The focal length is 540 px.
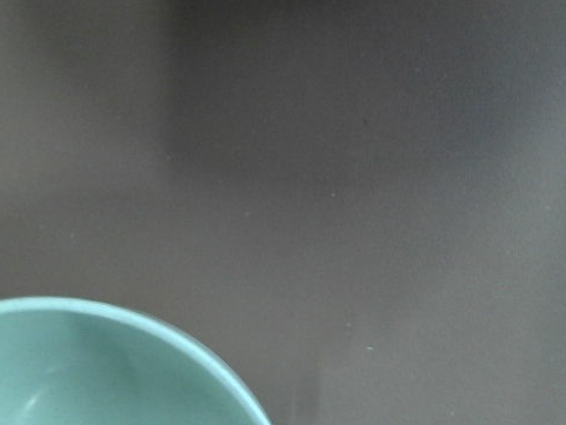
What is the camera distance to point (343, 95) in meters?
0.182

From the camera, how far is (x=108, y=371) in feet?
0.578

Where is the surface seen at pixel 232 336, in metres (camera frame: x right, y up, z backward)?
(-0.017, -0.042, -0.184)

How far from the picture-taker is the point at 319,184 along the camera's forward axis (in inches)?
7.21

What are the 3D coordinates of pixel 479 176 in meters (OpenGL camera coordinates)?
(0.065, 0.012, -0.186)

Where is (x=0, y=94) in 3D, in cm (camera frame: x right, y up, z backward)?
(-9.3, 3.9, -17.6)

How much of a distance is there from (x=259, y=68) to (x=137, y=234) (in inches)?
2.69

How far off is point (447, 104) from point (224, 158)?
0.248 feet

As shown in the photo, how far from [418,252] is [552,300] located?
4.9cm

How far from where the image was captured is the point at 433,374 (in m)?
0.188

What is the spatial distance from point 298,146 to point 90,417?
11.4 cm

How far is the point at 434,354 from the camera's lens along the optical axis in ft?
0.616

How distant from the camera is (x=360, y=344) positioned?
186 millimetres

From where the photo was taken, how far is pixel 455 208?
0.186 meters

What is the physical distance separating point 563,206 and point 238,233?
10.9 cm

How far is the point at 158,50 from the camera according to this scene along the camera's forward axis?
178 mm

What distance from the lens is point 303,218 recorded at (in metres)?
0.183
